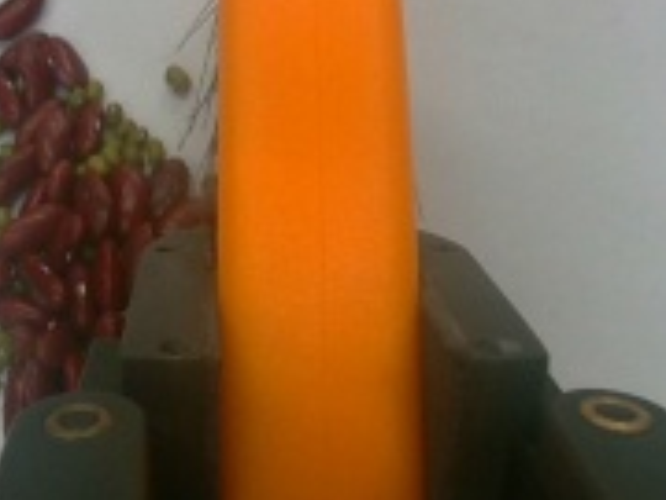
The surface at (242, 468) is how far from the camera? I need it in centimetres.
8.5 cm

Depth reading at the surface at (593, 109)? I need it in centimetres.
17.5 cm

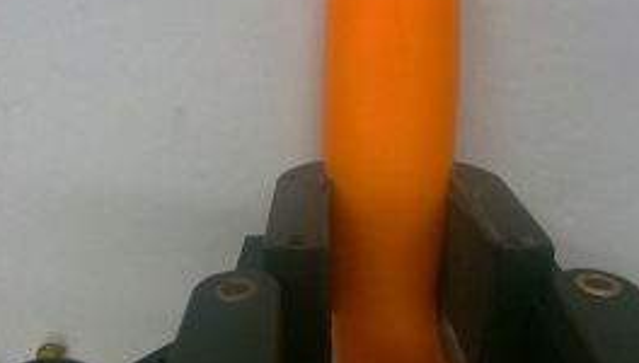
The surface at (100, 248) is how far from the camera? I need it in centimetres.
11.2 cm

Depth reading at the surface at (403, 284)? I need it in centimetres.
8.4 cm

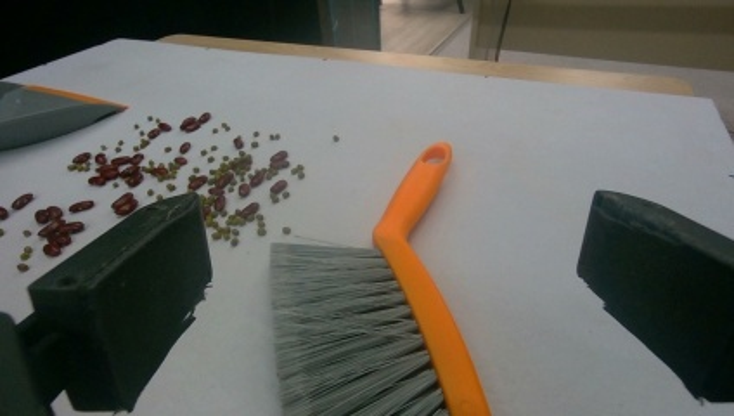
The surface at (19, 132) is how far from the camera? I need it in centimetres.
33.7 cm

Depth reading at the surface at (447, 399)? I need it in centimetres.
14.4 cm

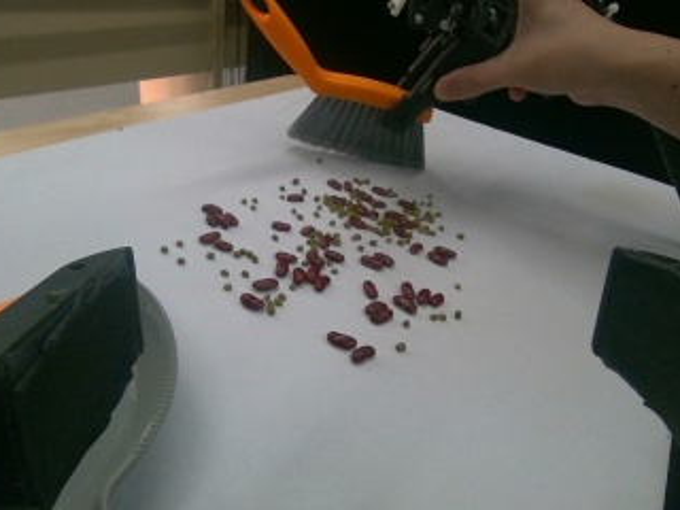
The surface at (287, 328) is how far from the camera? I need it in centimetres.
26.2 cm

Depth reading at the surface at (453, 457)? I need it in centimetres.
21.1 cm

